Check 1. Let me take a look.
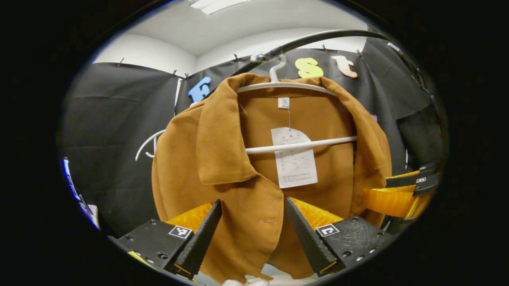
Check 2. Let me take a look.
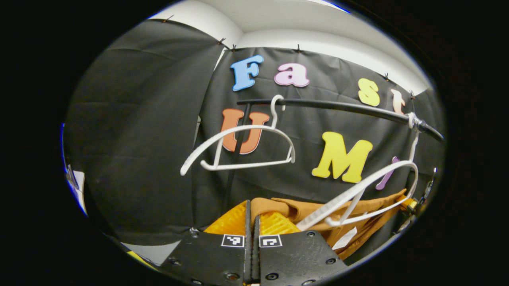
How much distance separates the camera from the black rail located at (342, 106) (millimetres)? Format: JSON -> {"value_mm": 170}
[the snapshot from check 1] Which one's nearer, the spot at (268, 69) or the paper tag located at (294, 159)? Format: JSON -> {"value": "paper tag located at (294, 159)"}
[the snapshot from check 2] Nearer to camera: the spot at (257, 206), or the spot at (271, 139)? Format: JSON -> {"value": "spot at (257, 206)"}
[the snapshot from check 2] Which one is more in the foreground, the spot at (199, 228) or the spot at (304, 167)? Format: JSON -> {"value": "spot at (304, 167)"}
